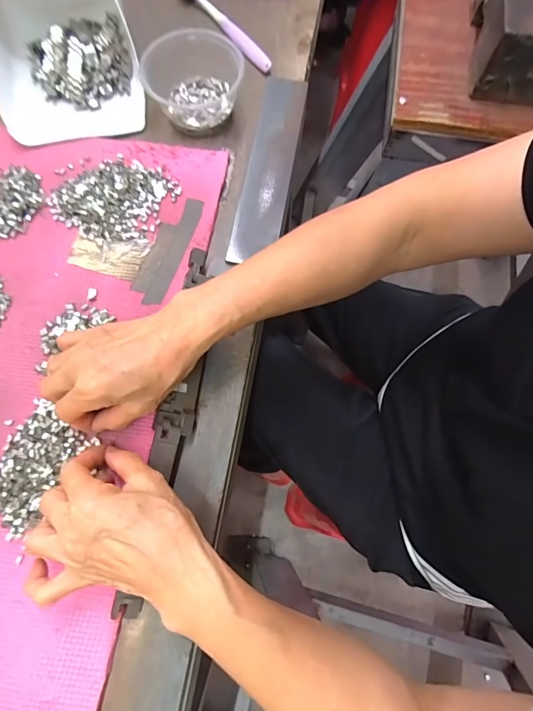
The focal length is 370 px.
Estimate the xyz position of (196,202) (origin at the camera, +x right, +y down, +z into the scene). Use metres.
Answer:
(-0.073, -0.160, 0.389)

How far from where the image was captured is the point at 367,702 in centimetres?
23.4

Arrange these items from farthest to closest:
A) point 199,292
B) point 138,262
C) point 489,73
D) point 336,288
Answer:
point 489,73 > point 138,262 > point 336,288 > point 199,292

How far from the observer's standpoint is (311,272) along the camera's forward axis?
0.976 feet

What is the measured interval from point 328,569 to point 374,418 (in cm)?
63.3

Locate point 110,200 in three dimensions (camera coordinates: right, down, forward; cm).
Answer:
(-15.8, -15.7, 37.9)

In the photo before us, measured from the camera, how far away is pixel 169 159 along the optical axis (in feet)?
1.322

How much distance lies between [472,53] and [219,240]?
0.437 meters

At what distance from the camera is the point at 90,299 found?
358 millimetres

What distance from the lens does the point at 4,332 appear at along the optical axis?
35.2cm

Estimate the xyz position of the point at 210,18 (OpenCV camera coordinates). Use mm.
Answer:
(-72, -429, 475)

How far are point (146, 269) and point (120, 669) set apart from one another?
33.7 cm

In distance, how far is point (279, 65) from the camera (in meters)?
0.451

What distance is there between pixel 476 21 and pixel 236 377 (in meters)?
0.591

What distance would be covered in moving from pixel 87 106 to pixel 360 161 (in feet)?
2.305

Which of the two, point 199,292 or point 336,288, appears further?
point 336,288

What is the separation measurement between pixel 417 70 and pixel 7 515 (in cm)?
68.2

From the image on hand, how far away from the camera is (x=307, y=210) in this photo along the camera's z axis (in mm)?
1062

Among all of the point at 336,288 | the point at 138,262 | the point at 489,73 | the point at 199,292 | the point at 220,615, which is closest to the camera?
the point at 220,615

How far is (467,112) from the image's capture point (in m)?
0.475

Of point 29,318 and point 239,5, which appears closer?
point 29,318

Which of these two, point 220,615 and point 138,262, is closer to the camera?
point 220,615

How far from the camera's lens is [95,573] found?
247mm
